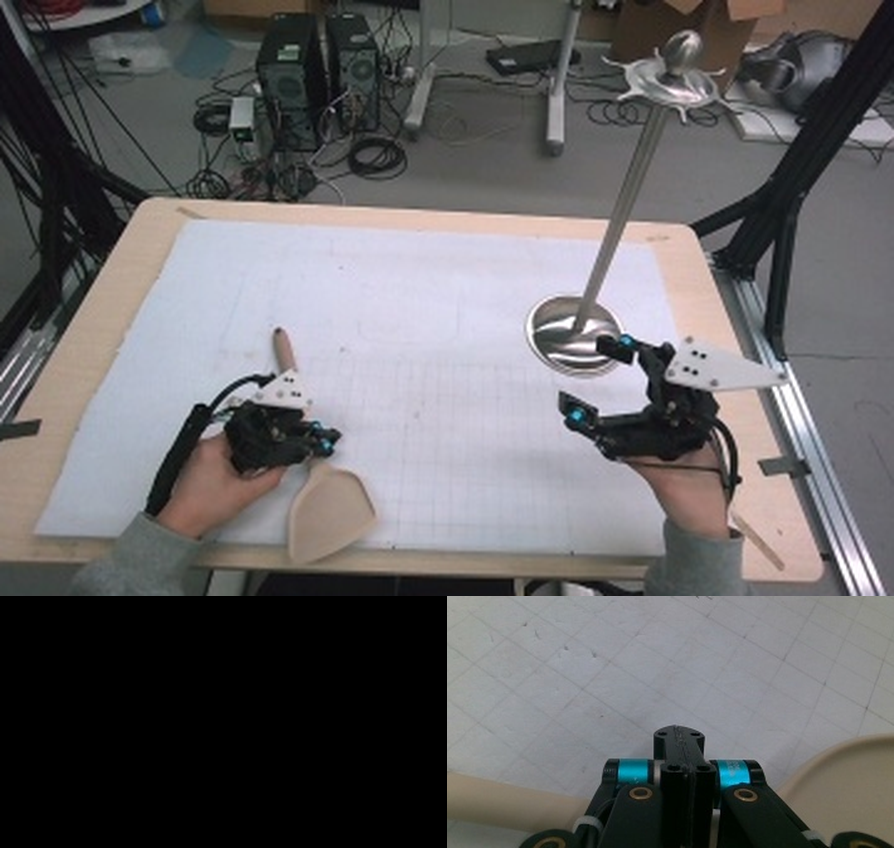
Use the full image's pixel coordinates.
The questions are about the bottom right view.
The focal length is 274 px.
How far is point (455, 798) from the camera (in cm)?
9.4
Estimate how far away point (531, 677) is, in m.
0.124
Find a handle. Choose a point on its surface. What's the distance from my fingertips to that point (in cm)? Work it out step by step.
Where the fingertips would meet: pixel (673, 755), depth ≈ 11.4 cm
Handle: pixel (477, 796), depth ≈ 9.6 cm
Forward = object depth − fingertip depth = 9.6 − 11.4 = -1.8 cm
Right of the fingertips ≈ -7.0 cm
Down from the fingertips ≈ 1.4 cm
Total distance = √(forward² + right² + down²) = √((-1.8)² + (-7.0)² + 1.4²) = 7.4 cm
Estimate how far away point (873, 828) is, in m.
0.097
